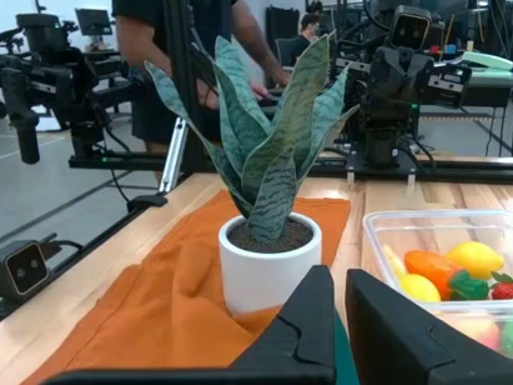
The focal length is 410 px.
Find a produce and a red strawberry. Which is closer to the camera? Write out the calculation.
Produce: at (473, 255), depth ≈ 39.9 cm
Red strawberry: at (507, 288), depth ≈ 35.3 cm
Compare the depths: 35.3 < 39.9
Closer to the camera: red strawberry
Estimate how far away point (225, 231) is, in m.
0.369
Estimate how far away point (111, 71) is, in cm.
75.4
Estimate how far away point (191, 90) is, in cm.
73.9
